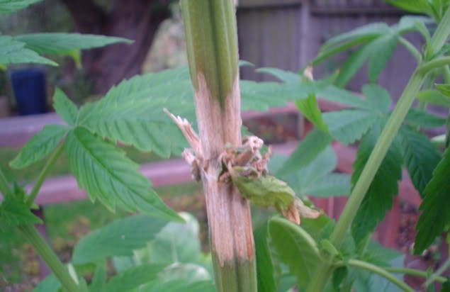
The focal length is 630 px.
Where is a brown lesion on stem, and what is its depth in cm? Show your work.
Position in the image: (208, 169)
Edge pixels: (200, 74), (234, 261)
Span in pixels = √((234 − 200)² + (261 − 74)²) = 190 px
Physical span ≈ 8.4 cm
Depth = focal length × physical span / span in pixels = 630 × 8.4 / 190 = 27.9 cm
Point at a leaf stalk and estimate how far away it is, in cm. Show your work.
Position in the image: (44, 174)
Edge pixels: (27, 204), (62, 143)
Span in pixels = √((62 − 27)² + (204 − 143)²) = 70 px
Physical span ≈ 4.3 cm
Depth = focal length × physical span / span in pixels = 630 × 4.3 / 70 = 38.7 cm
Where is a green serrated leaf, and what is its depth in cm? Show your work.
Position in the image: (377, 186)
Edge pixels: (358, 242), (383, 122)
Span in pixels = √((383 − 358)² + (242 − 122)²) = 123 px
Physical span ≈ 7.5 cm
Depth = focal length × physical span / span in pixels = 630 × 7.5 / 123 = 38.4 cm
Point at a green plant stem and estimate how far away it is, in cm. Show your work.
Position in the image: (375, 159)
Edge pixels: (333, 242), (418, 75)
Span in pixels = √((418 − 333)² + (242 − 75)²) = 187 px
Physical span ≈ 10.4 cm
Depth = focal length × physical span / span in pixels = 630 × 10.4 / 187 = 35.0 cm
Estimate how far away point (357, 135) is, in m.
0.432
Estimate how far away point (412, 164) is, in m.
0.395
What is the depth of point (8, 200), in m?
0.360
